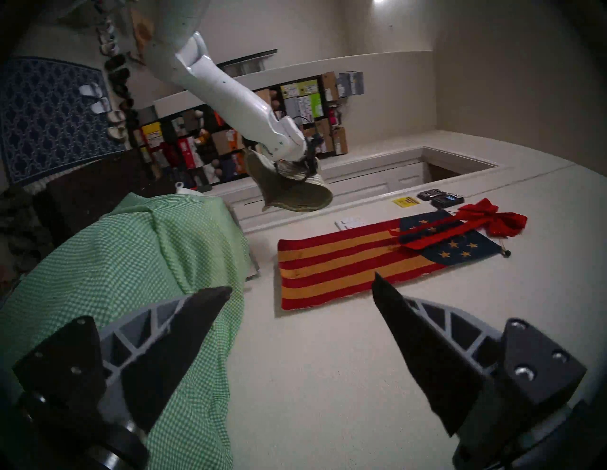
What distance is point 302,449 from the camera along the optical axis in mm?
341

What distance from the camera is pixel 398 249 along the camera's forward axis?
770mm

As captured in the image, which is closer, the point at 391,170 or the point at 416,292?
the point at 416,292

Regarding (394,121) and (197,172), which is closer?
(197,172)

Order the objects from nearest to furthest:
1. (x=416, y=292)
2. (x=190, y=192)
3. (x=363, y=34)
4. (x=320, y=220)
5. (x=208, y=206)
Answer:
1. (x=208, y=206)
2. (x=190, y=192)
3. (x=416, y=292)
4. (x=320, y=220)
5. (x=363, y=34)

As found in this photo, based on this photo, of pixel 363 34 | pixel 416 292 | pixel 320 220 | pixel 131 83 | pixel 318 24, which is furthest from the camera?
pixel 318 24

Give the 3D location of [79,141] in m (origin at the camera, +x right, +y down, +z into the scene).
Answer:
(-1.432, -0.571, 1.215)

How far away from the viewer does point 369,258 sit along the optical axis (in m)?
0.766

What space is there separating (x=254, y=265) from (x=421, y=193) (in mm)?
890

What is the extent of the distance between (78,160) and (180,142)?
0.868 m

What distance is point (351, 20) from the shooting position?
11.587 feet

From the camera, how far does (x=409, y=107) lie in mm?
2366

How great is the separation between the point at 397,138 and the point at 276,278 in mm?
2286

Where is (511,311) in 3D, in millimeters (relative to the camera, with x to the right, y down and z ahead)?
(513, 200, 467)

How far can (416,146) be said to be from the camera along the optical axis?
2013 millimetres

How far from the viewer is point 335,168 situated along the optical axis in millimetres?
1916

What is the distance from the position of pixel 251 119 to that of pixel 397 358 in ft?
2.012

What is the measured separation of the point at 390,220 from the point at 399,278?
336 mm

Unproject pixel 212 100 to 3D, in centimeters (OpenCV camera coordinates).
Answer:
(-19.6, -28.9, 48.5)

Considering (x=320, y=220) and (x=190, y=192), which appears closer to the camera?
(x=190, y=192)

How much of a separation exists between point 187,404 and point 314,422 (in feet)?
0.851

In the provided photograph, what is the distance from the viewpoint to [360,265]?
748 mm

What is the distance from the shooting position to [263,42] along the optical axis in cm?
369.1
